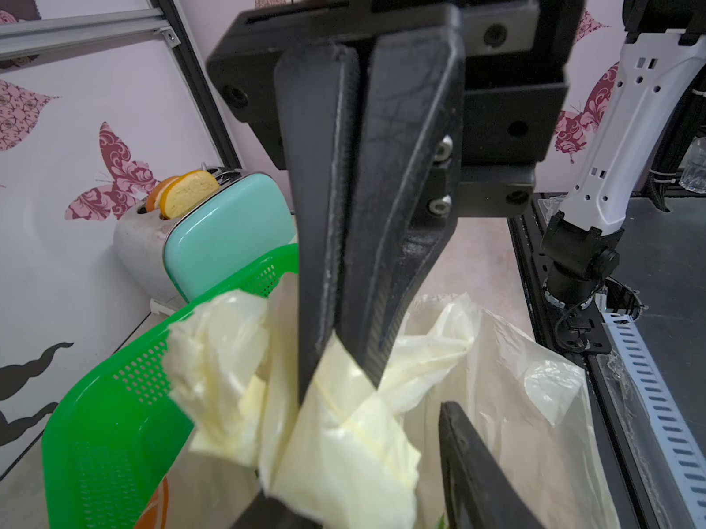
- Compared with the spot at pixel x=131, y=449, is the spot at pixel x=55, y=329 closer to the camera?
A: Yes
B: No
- B
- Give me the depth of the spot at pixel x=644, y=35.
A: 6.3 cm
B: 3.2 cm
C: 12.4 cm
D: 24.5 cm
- D
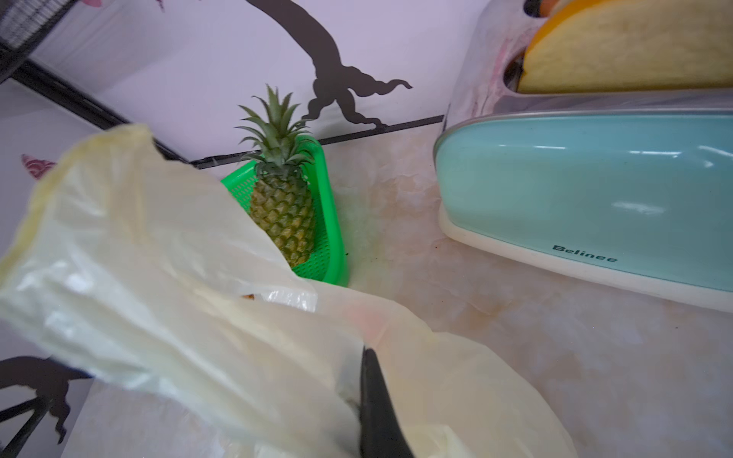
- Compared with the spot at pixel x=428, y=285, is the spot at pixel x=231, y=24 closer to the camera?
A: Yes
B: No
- B
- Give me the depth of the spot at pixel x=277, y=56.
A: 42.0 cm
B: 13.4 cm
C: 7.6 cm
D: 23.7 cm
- A
